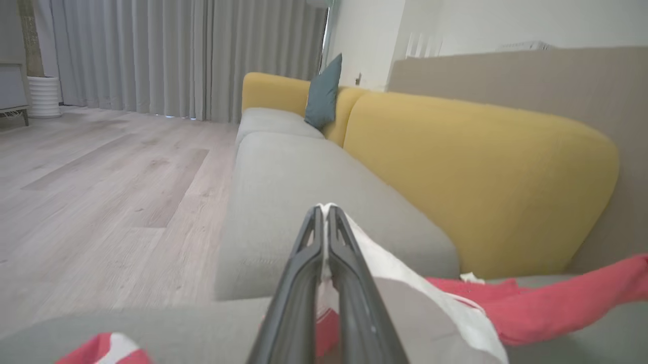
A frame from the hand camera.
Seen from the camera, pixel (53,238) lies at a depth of 0.8 meters.
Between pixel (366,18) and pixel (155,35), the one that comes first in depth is pixel (366,18).
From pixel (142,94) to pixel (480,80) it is 3.5 meters.
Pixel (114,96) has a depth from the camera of 2.8 meters.
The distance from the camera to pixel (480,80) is 1.0 meters.
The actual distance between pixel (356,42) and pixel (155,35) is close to 2.3 meters.
